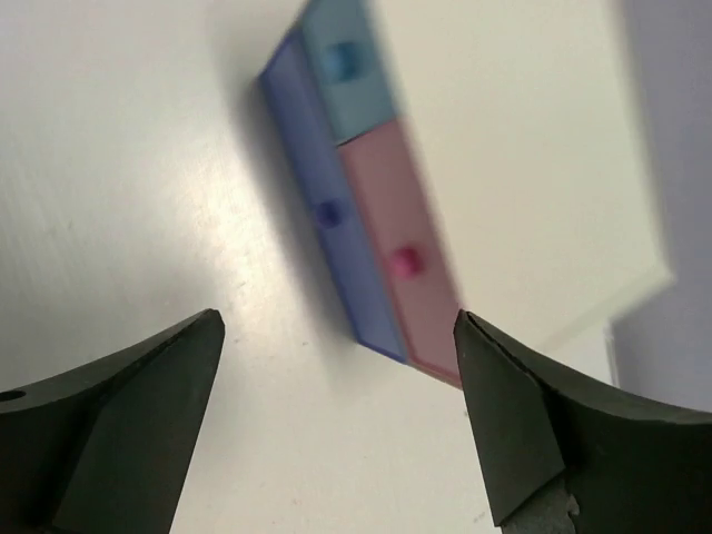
Distance from the claw tips to the pink knob is estimated at 99 millimeters.
Centering the tool tip on the darker blue drawer at pixel (287, 83) calls for a sideways translation of 40 millimeters to the left.
Measured at the fingertips, my distance to the pink drawer at pixel (382, 175) is 109 millimeters.
Projected onto the approach axis, the distance from the fingertips to the darker blue drawer at pixel (287, 83) comes to 193 millimeters.
